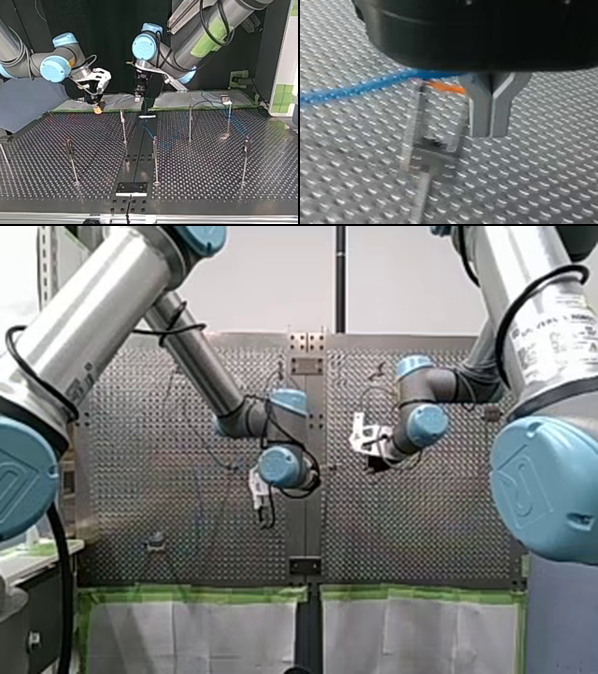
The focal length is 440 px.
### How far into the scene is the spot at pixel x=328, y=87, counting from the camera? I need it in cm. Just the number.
49.3

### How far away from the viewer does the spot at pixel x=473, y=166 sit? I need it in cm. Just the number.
43.3

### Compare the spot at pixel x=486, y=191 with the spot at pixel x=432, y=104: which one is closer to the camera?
spot at pixel x=486, y=191

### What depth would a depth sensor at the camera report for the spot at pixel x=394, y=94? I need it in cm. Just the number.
50.9

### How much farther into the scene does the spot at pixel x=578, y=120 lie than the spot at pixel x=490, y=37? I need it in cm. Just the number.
45.7

